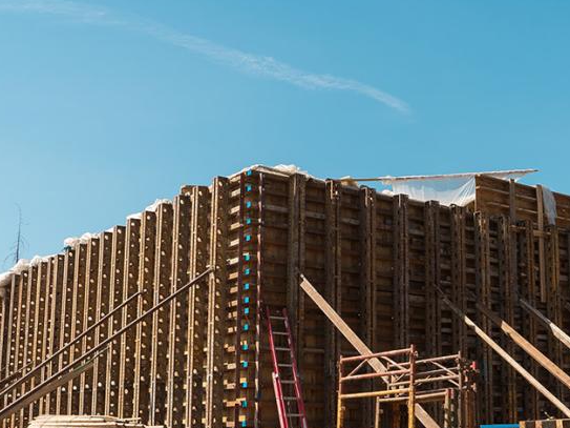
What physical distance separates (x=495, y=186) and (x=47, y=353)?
1276 cm

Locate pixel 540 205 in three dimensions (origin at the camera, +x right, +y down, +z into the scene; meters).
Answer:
(6.27, -0.22, 21.08)

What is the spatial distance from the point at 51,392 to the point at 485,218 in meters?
12.2

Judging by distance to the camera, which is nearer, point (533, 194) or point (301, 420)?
point (301, 420)

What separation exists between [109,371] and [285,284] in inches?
228

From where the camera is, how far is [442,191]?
2193cm

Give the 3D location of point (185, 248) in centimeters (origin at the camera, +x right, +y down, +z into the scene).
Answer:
(-205, 74, 1868)

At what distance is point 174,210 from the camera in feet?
62.3

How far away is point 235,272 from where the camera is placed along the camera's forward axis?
55.4ft

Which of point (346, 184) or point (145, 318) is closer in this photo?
point (145, 318)

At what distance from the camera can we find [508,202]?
20812mm

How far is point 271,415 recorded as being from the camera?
1608 centimetres

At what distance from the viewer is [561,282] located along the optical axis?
20996 mm

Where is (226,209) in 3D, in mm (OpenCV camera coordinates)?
(-1124, -65, 17450)

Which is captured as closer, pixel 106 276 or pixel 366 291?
pixel 366 291

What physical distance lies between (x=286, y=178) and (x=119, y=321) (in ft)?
20.2

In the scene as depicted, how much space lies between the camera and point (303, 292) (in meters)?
16.9

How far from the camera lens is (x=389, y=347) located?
58.7 ft

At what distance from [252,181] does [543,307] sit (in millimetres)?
7975

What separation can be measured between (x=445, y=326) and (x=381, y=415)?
2.71 metres

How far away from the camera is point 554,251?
20840mm
